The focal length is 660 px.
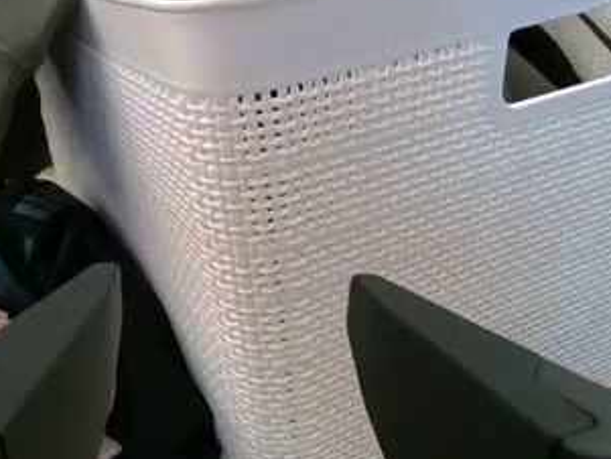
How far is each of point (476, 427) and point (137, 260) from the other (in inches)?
8.62

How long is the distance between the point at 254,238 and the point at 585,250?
13.9cm

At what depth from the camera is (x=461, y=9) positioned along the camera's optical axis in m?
0.181

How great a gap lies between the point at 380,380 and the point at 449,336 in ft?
0.054

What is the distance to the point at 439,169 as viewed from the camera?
206mm

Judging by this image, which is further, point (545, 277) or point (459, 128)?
point (545, 277)

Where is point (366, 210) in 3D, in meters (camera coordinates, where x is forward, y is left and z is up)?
(0.198, -0.017, 0.006)

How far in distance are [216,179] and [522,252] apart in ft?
0.396

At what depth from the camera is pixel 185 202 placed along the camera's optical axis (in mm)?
192

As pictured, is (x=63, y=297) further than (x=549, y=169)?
No

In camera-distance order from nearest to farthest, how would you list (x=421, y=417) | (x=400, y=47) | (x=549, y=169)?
(x=421, y=417)
(x=400, y=47)
(x=549, y=169)

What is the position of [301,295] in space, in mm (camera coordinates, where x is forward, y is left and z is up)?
(202, 2, -20)

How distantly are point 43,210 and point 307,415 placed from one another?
156mm

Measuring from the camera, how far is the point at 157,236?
23.2cm

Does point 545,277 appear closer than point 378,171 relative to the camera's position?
No

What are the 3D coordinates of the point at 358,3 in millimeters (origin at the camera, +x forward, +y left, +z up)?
(163, -12, 55)

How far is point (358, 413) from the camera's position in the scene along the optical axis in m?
0.240

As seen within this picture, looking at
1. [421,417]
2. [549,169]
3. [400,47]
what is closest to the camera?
[421,417]

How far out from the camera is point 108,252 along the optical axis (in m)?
0.283

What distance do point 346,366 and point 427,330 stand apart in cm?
14.2

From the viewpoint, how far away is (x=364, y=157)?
189 millimetres

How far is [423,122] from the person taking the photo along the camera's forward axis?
194mm

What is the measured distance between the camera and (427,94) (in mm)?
190
